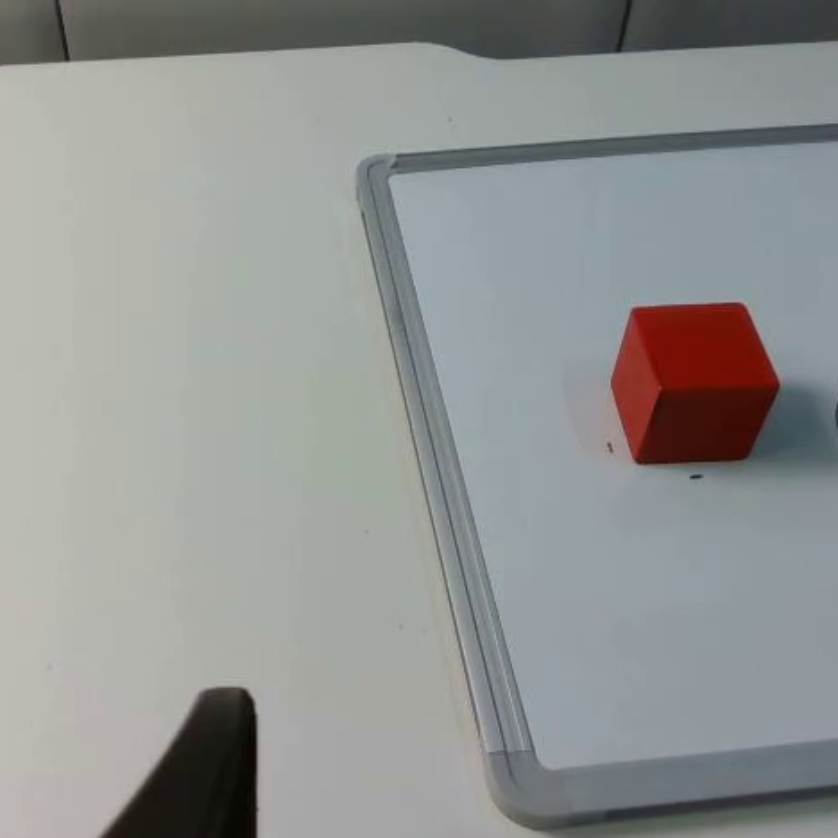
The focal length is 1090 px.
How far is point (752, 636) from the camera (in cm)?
43.0
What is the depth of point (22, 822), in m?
0.388
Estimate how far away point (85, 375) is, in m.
0.532
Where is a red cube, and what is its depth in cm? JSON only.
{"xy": [695, 380], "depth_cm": 44.5}
